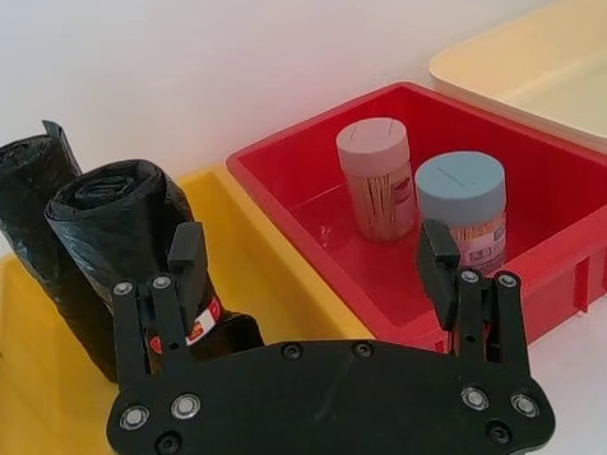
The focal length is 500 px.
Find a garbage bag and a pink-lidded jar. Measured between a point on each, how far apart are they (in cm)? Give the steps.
Garbage bag: at (14, 181), depth ≈ 25.2 cm
Pink-lidded jar: at (374, 144), depth ≈ 36.6 cm
Difference across the image ≈ 19.9 cm
Depth difference = 36.6 − 25.2 = 11.4 cm
Straight-line distance = √(difference across the image² + depth difference²) = √(19.9² + 11.4²) = 22.9 cm
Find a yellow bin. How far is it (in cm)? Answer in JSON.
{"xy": [45, 399], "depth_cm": 34.6}
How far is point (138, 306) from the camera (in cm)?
14.7
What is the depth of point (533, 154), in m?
0.359
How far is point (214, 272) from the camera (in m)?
0.428
